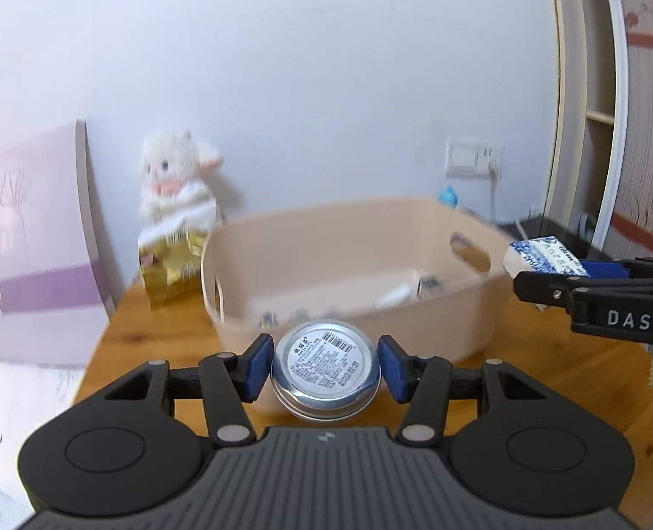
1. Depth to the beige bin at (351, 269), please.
42.1 cm
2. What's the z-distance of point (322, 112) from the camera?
56.6 cm
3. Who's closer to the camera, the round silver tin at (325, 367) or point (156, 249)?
the round silver tin at (325, 367)
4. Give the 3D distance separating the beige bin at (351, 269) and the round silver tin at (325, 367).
29.5 cm
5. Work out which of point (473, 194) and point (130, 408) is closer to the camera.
point (130, 408)
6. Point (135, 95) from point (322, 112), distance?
37.8 cm
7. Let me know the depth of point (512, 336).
32.8 cm
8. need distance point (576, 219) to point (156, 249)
112.5 cm
